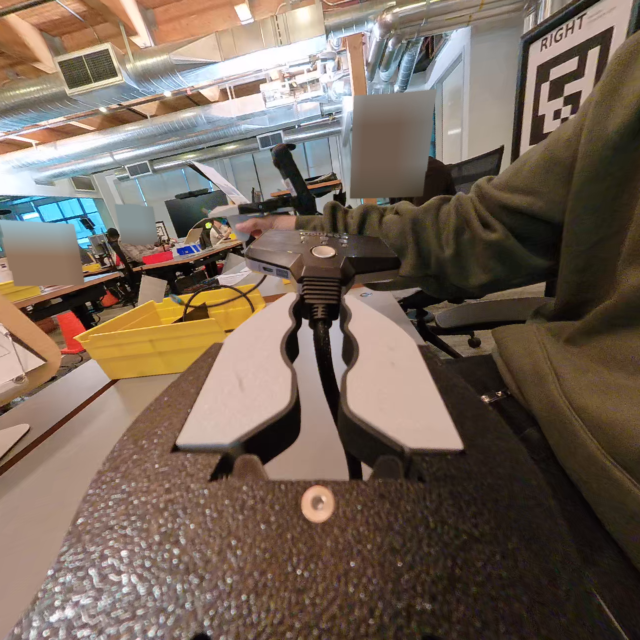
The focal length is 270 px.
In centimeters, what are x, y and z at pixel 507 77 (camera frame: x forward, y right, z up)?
(310.8, 217.4, 280.3)

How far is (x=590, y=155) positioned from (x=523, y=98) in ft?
1.828

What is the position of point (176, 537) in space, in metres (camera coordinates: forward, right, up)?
(0.045, -0.024, -0.036)

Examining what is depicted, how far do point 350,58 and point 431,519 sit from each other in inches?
177.49

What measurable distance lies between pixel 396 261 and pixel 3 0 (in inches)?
207.18

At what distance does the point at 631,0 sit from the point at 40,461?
109.0 cm

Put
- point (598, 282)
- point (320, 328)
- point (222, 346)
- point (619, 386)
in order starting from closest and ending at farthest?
point (222, 346), point (320, 328), point (619, 386), point (598, 282)

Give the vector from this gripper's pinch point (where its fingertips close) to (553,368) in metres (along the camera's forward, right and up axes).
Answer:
(0.125, 0.233, -0.059)

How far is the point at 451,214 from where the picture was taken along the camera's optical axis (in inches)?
15.30

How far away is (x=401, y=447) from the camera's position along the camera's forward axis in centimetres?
6.3

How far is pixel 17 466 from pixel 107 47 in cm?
427.2

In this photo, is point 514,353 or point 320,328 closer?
point 320,328

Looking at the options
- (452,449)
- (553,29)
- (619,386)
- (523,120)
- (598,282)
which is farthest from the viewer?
(523,120)

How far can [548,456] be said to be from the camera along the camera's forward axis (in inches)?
10.06

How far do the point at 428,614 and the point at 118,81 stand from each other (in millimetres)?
4413

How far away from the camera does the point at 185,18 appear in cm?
322.0

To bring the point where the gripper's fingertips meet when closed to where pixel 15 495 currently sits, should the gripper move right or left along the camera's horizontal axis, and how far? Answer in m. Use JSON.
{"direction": "left", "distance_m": 0.345}

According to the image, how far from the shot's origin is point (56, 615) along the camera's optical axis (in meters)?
0.040

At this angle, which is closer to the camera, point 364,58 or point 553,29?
point 553,29

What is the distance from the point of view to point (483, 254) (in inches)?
14.49

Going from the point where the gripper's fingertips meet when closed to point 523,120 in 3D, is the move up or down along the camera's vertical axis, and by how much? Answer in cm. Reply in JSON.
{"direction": "up", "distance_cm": 46.8}

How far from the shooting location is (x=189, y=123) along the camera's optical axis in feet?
16.259

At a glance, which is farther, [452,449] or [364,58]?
[364,58]

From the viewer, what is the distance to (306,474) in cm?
26.1

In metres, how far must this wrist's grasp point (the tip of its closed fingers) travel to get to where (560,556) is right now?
0.118

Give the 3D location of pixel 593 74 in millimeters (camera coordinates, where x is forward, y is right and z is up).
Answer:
(491, 499, 449)

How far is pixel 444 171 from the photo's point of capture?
1166mm
